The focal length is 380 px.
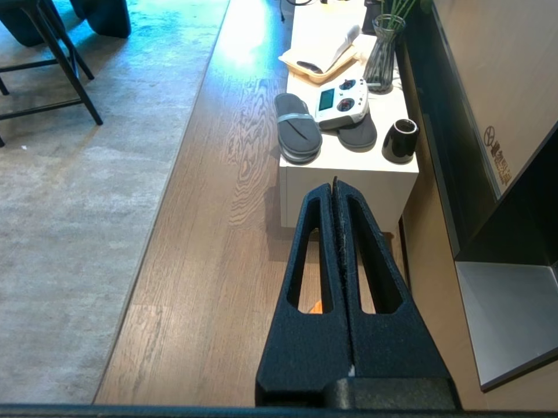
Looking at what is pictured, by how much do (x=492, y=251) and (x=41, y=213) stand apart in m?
1.506

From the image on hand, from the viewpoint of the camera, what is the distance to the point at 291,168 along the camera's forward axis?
1021 millimetres

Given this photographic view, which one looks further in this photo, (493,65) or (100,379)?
(100,379)

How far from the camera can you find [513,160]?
670mm

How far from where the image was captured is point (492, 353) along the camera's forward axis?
74.5 cm

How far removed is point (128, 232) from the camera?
4.521ft

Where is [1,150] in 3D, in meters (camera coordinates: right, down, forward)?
(-1.179, -0.251, 1.640)

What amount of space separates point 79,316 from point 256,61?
4.886 feet

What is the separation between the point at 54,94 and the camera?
6.090ft

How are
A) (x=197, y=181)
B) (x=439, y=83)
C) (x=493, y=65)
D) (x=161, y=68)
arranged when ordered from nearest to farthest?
(x=493, y=65) < (x=439, y=83) < (x=197, y=181) < (x=161, y=68)

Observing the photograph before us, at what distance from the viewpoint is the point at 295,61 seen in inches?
48.31

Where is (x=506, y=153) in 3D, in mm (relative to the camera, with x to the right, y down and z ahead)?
(442, -108, 696)

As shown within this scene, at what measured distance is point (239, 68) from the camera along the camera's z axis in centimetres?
198.5

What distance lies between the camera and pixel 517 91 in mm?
667

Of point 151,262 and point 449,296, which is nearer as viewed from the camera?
point 449,296

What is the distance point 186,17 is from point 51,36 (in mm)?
1076

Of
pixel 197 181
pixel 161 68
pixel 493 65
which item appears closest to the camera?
pixel 493 65

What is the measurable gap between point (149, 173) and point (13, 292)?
0.614 meters

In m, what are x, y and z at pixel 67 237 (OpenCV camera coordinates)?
(-0.756, 0.102, 1.370)

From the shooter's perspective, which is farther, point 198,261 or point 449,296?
point 198,261

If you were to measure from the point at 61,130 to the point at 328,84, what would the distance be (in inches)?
49.25

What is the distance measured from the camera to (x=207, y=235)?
1368 mm

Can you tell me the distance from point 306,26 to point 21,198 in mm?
1291
